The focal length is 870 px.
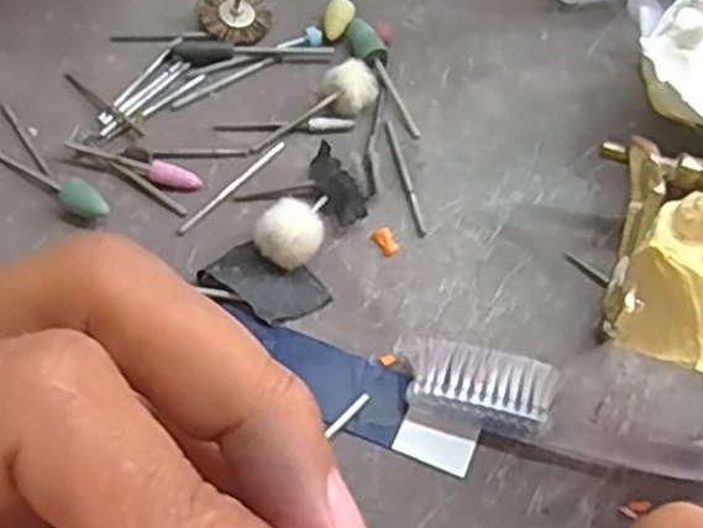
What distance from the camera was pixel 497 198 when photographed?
0.267m

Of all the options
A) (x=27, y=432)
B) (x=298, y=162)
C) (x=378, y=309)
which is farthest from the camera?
(x=298, y=162)

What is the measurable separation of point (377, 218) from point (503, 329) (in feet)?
0.161

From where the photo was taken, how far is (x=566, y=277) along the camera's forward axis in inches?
10.00

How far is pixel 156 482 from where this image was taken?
0.321 feet

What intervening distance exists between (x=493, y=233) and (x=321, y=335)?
6.1cm

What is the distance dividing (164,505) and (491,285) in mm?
166

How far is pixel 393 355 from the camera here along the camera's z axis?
0.780 ft

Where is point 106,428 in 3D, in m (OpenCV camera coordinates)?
(-0.027, 0.018, 0.096)

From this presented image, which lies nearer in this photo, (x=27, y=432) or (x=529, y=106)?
(x=27, y=432)

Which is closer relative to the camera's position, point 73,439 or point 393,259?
point 73,439

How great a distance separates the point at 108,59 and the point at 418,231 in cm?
12.2

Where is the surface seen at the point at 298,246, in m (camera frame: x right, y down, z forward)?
(-0.015, -0.005, 0.240)

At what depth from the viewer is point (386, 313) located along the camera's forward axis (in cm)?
24.5

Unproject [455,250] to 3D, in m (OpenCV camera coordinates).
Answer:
(0.030, -0.004, 0.257)

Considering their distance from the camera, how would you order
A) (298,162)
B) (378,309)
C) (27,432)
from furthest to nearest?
1. (298,162)
2. (378,309)
3. (27,432)

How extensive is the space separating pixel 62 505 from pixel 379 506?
0.132m

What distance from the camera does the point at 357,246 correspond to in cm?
25.5

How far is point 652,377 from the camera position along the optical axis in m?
0.238

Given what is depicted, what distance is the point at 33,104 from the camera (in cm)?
27.8

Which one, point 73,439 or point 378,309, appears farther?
point 378,309

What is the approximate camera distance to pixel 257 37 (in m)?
0.296

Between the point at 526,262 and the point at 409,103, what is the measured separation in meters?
0.068
